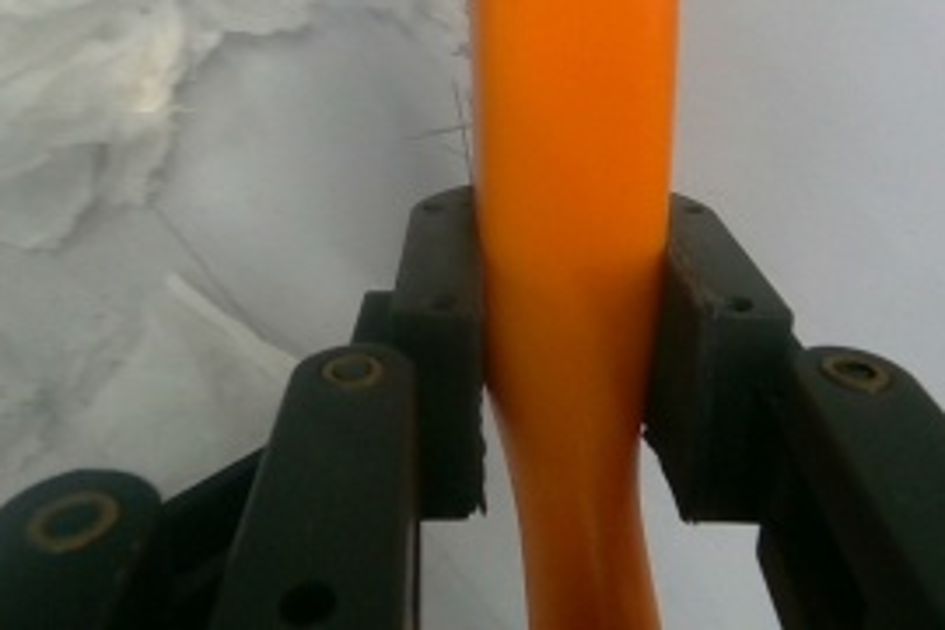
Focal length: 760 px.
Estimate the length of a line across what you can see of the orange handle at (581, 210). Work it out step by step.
Physical size: about 2.1 cm
Opposite edges: (481, 210), (666, 210)
Apparent size = 666 - 481 = 185 px
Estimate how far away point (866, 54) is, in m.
0.21
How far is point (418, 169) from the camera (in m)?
0.19
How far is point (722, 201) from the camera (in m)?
0.20
